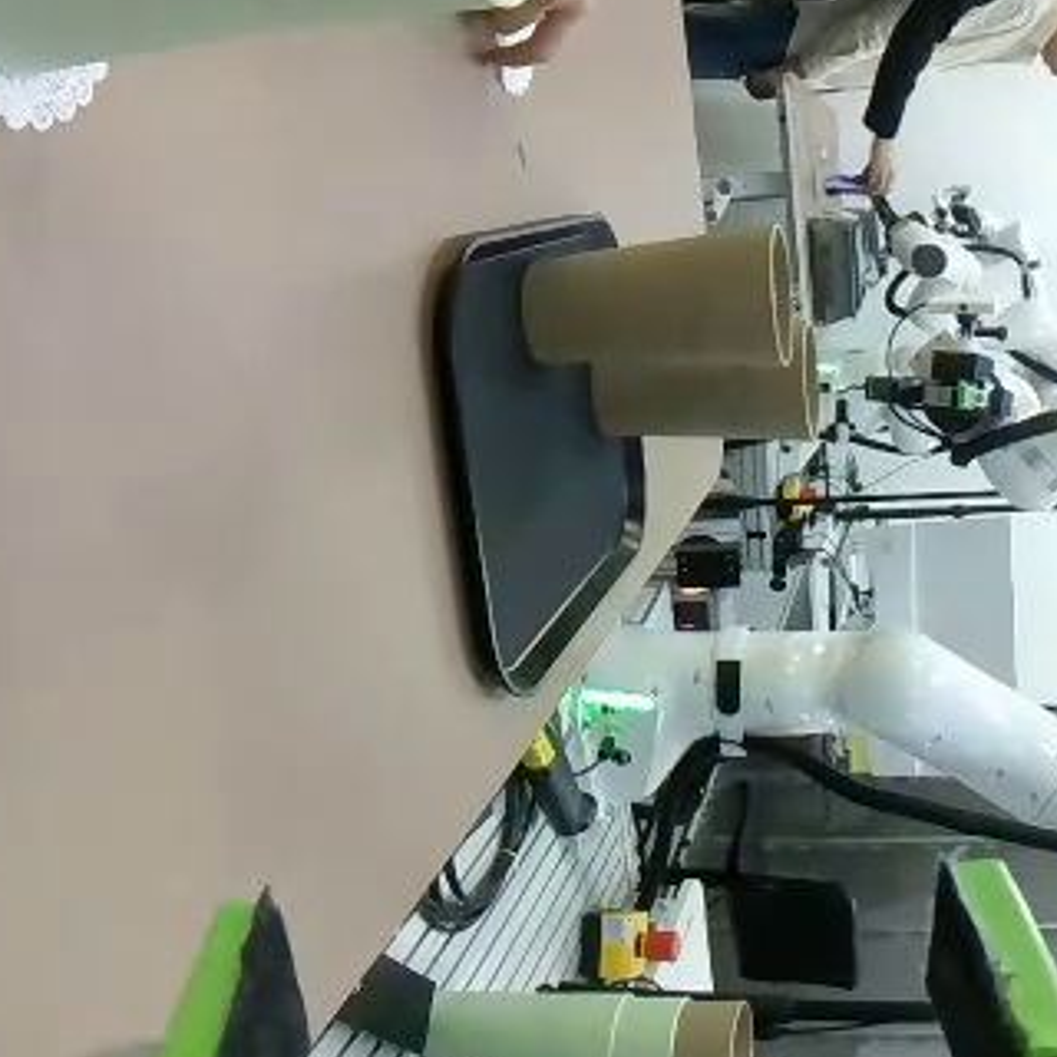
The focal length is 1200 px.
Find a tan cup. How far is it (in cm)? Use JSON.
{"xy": [682, 302], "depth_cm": 68.6}
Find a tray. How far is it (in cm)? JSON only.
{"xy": [549, 493], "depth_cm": 76.1}
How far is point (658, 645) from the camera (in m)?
1.239
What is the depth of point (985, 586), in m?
2.694
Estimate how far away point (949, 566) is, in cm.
275.3
